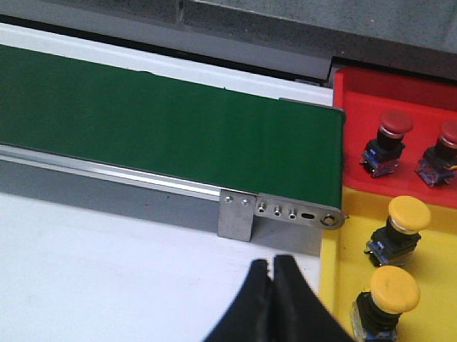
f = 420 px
**Question:** Q: fingertip offset to the yellow button located at [395, 292] in gripper frame? (Unit: cm)
**Answer:** 8.9 cm right, then 11.8 cm down, then 16.3 cm forward.

**Question:** How far is the dark red-capped push button located at [395, 121] from the end of the gripper fingers? (Unit: cm)
**Answer:** Around 37.7 cm.

